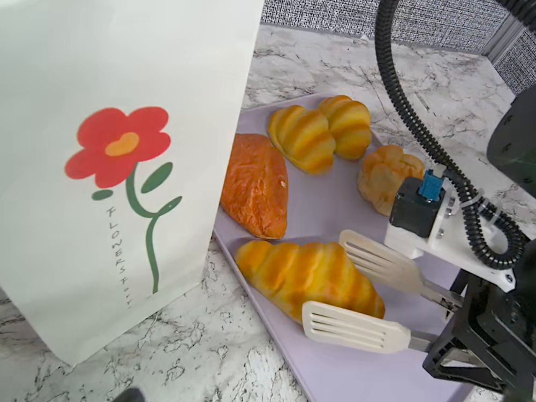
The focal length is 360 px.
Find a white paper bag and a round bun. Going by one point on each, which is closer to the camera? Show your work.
White paper bag: pixel (40, 97), depth ≈ 9.9 cm
Round bun: pixel (389, 175), depth ≈ 41.8 cm
Depths: 9.9 < 41.8
Closer: white paper bag
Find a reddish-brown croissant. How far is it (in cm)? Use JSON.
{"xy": [255, 186], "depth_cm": 35.1}
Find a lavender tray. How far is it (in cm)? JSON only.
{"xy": [346, 386], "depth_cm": 32.3}
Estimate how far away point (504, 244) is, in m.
0.238
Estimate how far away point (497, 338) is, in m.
0.223
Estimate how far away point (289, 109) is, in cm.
43.3
